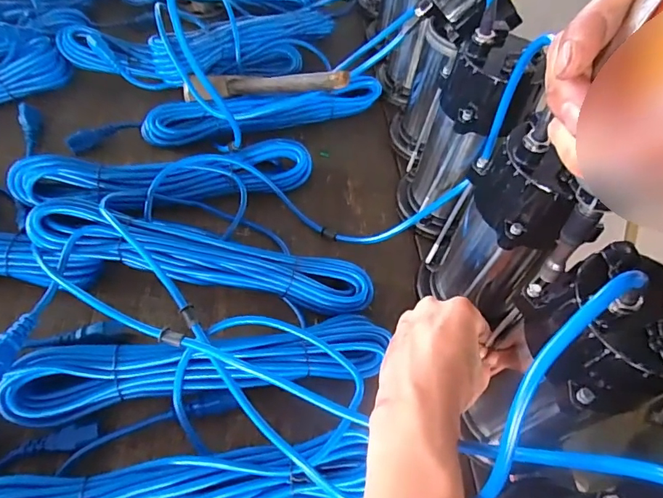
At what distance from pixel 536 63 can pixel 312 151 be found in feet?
1.122

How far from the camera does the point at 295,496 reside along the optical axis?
373 millimetres

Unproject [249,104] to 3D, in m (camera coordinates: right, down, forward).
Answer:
(-0.116, -0.204, 0.636)

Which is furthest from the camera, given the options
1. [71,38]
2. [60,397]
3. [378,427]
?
[71,38]

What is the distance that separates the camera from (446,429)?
0.265 m

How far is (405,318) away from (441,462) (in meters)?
0.130

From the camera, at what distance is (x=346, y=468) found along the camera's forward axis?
0.379 metres

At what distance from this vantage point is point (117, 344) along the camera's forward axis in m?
0.440

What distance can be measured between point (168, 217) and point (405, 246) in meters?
0.297

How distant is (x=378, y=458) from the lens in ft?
0.846

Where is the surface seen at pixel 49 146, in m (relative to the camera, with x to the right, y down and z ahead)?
(-0.428, -0.155, 0.684)

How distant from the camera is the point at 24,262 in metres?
0.474

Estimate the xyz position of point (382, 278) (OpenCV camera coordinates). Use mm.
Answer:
(62, 35, 545)

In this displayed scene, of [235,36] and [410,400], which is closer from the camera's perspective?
[410,400]

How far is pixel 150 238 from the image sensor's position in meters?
0.461

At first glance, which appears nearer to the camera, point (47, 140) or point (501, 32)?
point (501, 32)

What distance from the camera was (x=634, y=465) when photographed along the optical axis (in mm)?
206

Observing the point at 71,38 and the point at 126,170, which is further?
the point at 71,38

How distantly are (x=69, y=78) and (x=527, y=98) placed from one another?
2.108ft

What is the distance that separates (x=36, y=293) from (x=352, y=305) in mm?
340

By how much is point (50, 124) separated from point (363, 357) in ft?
1.941

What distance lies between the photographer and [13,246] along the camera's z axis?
47.8 cm

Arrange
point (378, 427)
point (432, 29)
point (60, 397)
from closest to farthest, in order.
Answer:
1. point (378, 427)
2. point (60, 397)
3. point (432, 29)
